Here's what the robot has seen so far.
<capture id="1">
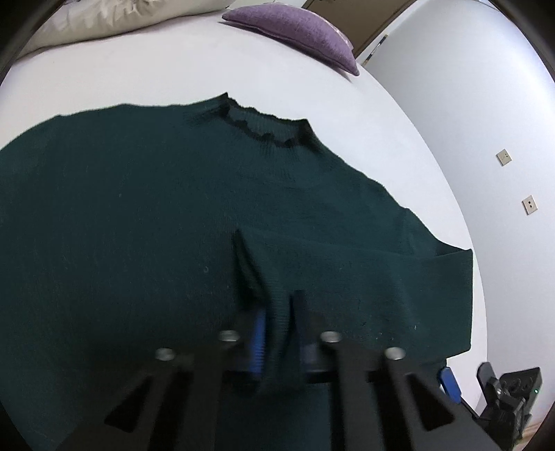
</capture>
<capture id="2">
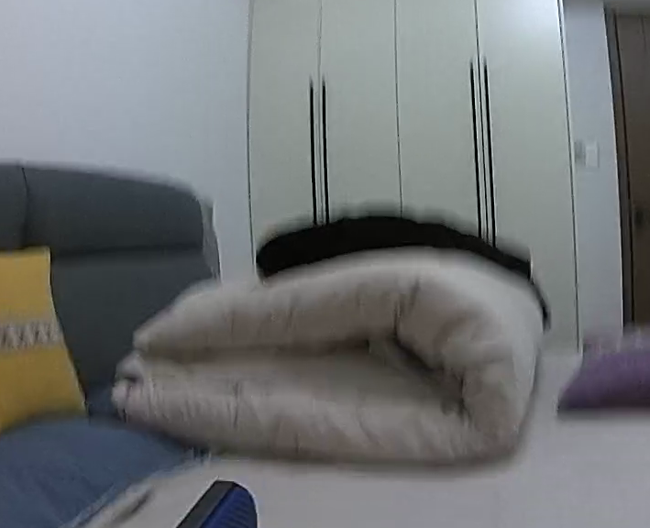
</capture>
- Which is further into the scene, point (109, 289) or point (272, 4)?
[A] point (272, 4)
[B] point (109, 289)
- A
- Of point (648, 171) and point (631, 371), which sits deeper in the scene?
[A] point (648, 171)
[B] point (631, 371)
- A
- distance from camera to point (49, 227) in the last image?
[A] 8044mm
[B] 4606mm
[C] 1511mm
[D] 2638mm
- C
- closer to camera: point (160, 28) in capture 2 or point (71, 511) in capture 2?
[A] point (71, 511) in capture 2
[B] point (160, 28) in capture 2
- A
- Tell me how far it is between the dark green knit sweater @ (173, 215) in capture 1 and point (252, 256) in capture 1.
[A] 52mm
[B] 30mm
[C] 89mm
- A
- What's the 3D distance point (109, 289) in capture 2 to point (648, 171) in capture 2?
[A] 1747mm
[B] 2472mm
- B
